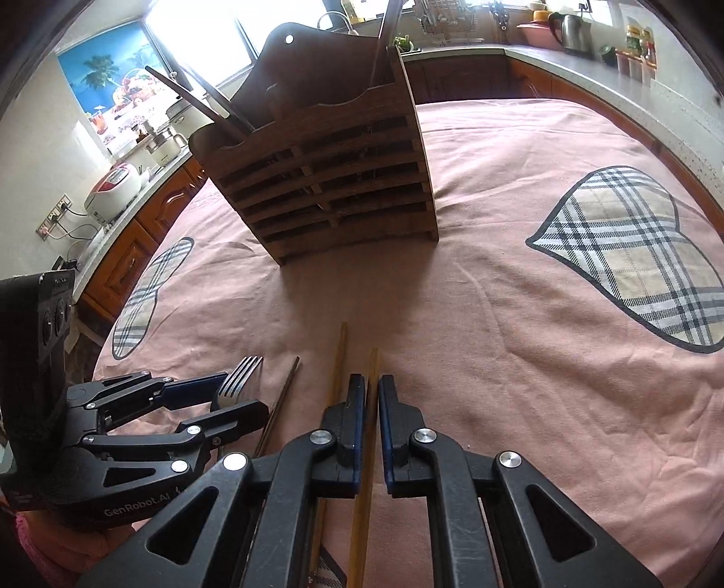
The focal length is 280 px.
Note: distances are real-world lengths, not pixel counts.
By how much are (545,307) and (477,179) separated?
0.145 m

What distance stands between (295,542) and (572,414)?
0.131 m

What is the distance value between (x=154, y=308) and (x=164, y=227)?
93.1cm

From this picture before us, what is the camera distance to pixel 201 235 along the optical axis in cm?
33.4

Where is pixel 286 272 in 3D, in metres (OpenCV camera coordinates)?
(-0.068, -0.031, 0.224)

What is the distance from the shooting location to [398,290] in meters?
0.179

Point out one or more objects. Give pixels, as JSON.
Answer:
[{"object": "rice cooker", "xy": [116, 190]}]

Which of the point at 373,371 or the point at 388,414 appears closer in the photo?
the point at 388,414

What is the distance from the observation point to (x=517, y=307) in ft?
0.477

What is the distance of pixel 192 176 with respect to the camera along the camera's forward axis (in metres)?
1.009

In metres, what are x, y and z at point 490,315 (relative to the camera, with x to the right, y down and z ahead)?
(0.070, 0.003, 0.149)

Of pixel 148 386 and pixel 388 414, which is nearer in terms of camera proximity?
pixel 388 414

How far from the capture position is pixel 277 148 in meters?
0.143

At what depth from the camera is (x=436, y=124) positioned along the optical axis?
0.315 m

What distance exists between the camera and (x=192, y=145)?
13.7cm

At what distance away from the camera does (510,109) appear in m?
0.302

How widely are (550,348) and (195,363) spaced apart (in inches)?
10.06

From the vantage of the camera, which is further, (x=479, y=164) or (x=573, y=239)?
(x=479, y=164)
